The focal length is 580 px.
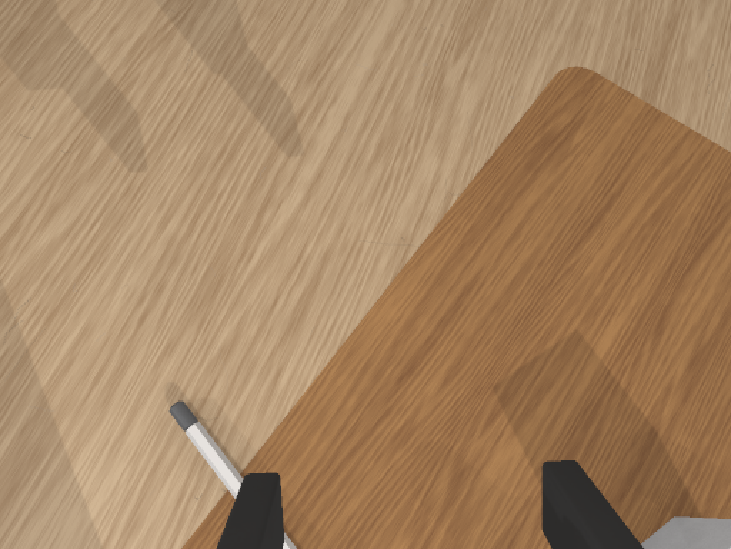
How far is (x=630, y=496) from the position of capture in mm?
260

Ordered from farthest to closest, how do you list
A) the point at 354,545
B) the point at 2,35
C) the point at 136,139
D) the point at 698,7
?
the point at 698,7 > the point at 2,35 > the point at 136,139 > the point at 354,545

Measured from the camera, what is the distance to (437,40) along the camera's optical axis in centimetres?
34.8

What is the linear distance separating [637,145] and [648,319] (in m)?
0.103

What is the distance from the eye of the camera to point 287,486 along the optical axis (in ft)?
0.834

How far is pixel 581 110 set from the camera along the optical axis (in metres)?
0.335

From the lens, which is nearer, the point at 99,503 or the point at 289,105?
the point at 99,503

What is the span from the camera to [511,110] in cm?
33.2

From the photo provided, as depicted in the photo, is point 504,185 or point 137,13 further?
point 137,13

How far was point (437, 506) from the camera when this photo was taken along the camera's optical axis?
254 mm

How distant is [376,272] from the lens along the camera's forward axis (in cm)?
29.3

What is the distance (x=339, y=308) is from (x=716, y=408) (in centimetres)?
18.5

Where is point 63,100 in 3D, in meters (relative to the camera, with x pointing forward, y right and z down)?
(0.320, -0.166, -0.095)

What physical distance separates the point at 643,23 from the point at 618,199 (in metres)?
0.129

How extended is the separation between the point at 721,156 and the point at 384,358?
225 mm

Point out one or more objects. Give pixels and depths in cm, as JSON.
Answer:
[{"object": "pencil", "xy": [212, 452], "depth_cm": 25.1}]

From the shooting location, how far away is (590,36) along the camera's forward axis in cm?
35.5

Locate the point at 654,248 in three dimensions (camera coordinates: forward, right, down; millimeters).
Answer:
(305, 151, -14)
